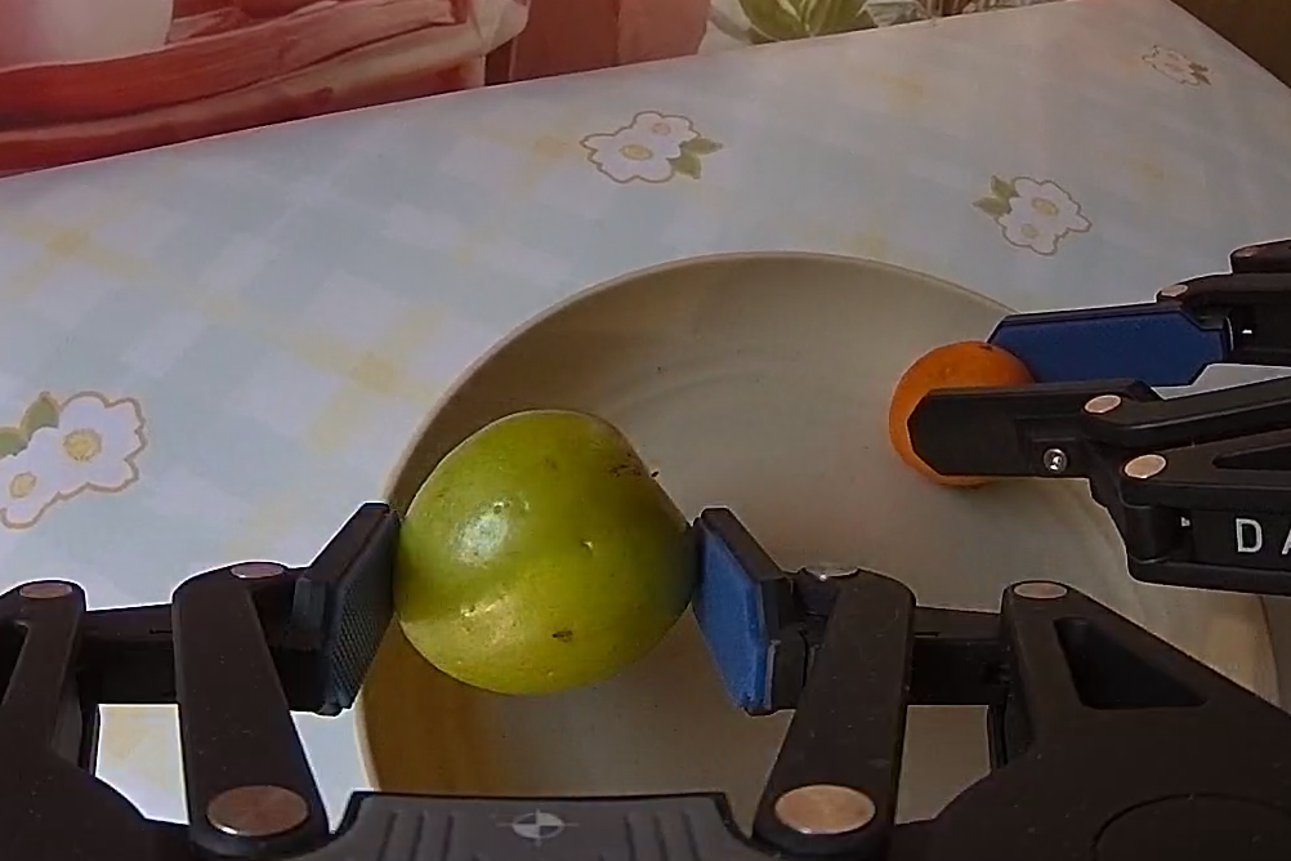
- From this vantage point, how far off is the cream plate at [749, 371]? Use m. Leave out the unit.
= 0.228
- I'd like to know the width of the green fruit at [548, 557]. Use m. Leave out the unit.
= 0.043
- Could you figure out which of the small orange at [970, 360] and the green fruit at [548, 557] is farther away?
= small orange
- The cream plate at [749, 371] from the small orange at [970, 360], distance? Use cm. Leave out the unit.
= 5.4
